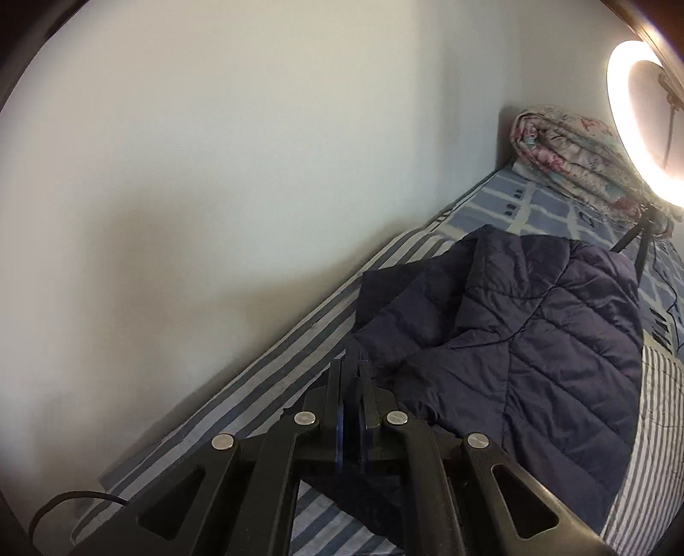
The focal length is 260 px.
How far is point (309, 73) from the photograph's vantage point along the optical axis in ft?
0.657

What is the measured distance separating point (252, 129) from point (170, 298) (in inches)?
6.95

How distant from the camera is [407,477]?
5.3 centimetres

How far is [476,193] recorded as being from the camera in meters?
0.524

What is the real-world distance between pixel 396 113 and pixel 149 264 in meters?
0.378

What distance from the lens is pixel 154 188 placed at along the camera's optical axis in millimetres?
158

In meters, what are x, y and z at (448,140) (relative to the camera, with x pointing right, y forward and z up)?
(0.226, 0.470, 0.336)

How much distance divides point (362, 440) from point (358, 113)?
13.46 inches

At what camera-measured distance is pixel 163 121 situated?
0.442ft

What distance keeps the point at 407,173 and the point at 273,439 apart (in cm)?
44.9

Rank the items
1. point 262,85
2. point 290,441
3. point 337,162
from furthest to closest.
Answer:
point 337,162, point 262,85, point 290,441

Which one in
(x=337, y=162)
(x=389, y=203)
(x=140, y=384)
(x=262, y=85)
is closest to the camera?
(x=262, y=85)

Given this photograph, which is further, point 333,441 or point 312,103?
point 312,103

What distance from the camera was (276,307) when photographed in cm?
33.1

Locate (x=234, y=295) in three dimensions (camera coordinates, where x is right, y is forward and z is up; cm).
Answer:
(-12.2, 27.2, -0.2)

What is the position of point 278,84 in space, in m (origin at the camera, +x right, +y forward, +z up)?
(-0.064, 0.186, 0.201)

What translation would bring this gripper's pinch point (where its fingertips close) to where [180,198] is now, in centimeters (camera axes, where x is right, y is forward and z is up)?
(-14.1, 5.2, 11.8)

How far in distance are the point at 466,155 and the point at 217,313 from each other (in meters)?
0.664

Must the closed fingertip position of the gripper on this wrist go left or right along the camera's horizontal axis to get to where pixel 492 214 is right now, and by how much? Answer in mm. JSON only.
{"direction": "right", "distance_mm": 285}

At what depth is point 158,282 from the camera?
0.645 ft

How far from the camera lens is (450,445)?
0.065 metres

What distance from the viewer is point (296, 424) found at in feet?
0.237

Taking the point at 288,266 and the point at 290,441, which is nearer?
the point at 290,441

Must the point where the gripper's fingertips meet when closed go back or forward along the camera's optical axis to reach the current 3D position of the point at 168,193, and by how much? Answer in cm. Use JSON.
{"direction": "forward", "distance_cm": 4.1}

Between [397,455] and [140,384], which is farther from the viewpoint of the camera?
[140,384]

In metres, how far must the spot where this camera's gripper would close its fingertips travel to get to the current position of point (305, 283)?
0.235

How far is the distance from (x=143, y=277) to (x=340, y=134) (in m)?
0.266
